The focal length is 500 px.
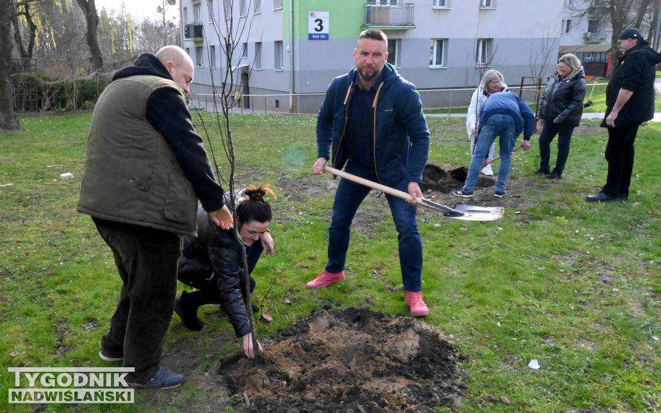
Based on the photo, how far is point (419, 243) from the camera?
4020mm

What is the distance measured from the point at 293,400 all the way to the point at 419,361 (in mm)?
885

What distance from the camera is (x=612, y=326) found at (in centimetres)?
380

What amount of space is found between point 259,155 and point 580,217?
252 inches

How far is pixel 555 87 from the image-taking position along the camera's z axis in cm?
784

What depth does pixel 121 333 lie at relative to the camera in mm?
3172

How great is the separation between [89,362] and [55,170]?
6.81 meters

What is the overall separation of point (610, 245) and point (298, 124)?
11787 millimetres

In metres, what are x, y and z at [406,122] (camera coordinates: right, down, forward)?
(0.59, -0.64, 3.86)

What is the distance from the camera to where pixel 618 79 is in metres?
6.48

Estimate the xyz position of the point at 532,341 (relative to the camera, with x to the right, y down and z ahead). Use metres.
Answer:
(1.46, 0.97, 3.61)

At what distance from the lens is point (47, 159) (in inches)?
394

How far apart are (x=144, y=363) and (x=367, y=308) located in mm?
1769

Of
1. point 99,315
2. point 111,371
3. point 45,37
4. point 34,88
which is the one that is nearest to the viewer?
point 111,371

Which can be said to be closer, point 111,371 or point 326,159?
point 111,371

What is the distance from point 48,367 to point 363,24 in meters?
23.0

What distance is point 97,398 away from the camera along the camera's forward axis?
2.98 meters

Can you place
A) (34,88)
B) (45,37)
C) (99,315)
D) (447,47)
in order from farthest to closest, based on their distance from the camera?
(45,37) → (447,47) → (34,88) → (99,315)

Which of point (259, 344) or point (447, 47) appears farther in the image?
point (447, 47)

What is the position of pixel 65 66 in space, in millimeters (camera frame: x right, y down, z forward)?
(-11235, -5953, 21250)

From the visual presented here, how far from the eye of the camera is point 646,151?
10062mm

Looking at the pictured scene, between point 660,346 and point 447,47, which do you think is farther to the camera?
point 447,47

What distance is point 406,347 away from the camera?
341cm
